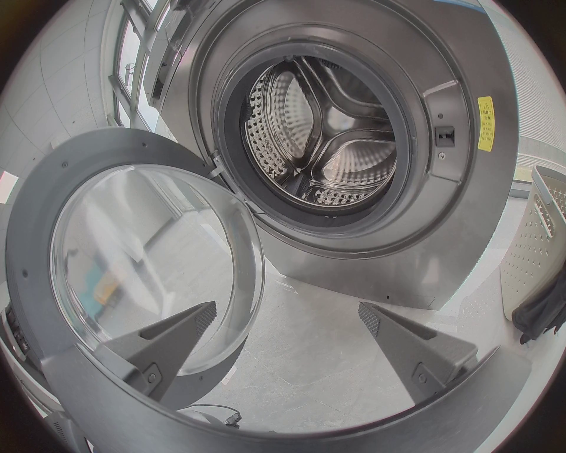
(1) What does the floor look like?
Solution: The floor is a smooth, pale grey surface.
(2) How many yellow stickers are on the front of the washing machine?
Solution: There is one yellow sticker on the front of the machine.
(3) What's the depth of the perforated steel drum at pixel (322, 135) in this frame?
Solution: 16.5in
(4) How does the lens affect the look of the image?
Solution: Wide-angle fisheye distortion with dark corners
